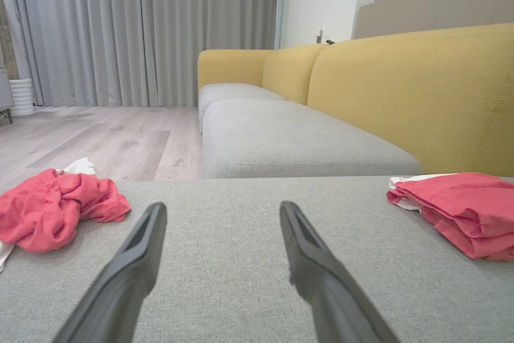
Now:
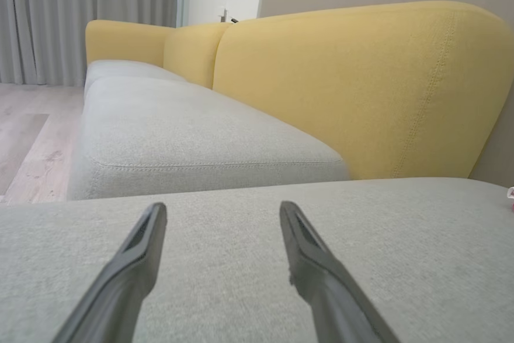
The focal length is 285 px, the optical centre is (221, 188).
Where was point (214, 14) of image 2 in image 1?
[310, 35]
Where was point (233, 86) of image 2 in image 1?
[326, 102]
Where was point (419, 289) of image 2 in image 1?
[408, 216]
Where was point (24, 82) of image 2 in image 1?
[148, 105]
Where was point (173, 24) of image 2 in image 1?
[272, 46]
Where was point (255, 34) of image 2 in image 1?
[346, 56]
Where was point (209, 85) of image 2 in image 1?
[304, 102]
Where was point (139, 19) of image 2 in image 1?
[241, 42]
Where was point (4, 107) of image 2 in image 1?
[138, 125]
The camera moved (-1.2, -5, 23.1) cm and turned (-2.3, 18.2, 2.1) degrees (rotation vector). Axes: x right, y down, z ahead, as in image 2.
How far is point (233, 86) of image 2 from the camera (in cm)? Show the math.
Match in image 1: (326, 102)
Lens distortion: small
With the camera's turn undone = (326, 102) rotated by (2.3, -18.2, -2.1) degrees = (229, 93)
Disparity in y = 93 - 86 = 7 px, too small to triangulate
Depth ≈ 125.3 cm
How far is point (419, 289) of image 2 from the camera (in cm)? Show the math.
Match in image 1: (408, 216)
Lens distortion: small
With the camera's turn undone = (408, 216) rotated by (2.3, -18.2, -2.1) degrees = (298, 197)
Disparity in x = 298 - 419 = -121 px
Pixels from centre = 298 - 221 = 77 px
Depth = (focal length × move right - pixels from centre × move ahead) / disparity = (285 × (-1.2) - 77 × 23.1) / (-121) = (-342 - 1778.7) / (-121) = -2120.7 / (-121) = 17.5 cm
